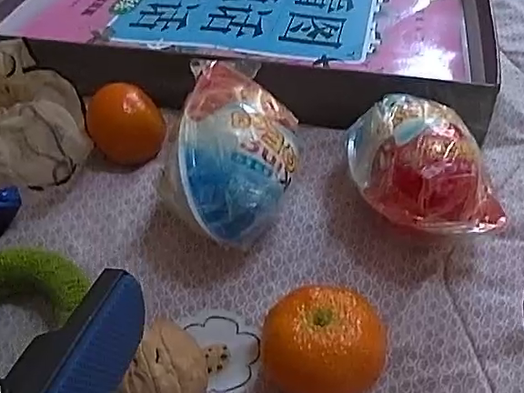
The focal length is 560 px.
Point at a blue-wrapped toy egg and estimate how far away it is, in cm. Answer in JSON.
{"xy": [235, 170], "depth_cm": 18.7}
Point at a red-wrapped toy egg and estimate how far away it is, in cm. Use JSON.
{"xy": [421, 166], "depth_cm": 19.4}
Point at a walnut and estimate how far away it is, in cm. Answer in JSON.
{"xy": [166, 367], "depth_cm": 15.3}
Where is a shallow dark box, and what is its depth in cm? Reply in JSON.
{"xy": [347, 91], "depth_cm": 25.9}
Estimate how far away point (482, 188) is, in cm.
20.2
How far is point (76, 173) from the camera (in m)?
0.232
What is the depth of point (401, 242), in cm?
21.8
